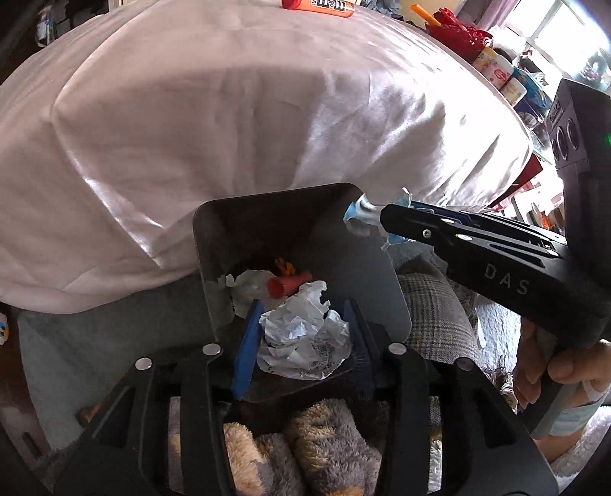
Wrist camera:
### What's the 3D distance the red tube-shaped scrap at (288, 286) to the spot at (229, 115)? No need to be exact. Write numbers in words.
Twelve inches.

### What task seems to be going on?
putting trash in a bin

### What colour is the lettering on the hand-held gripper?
white

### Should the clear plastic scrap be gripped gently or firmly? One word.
gently

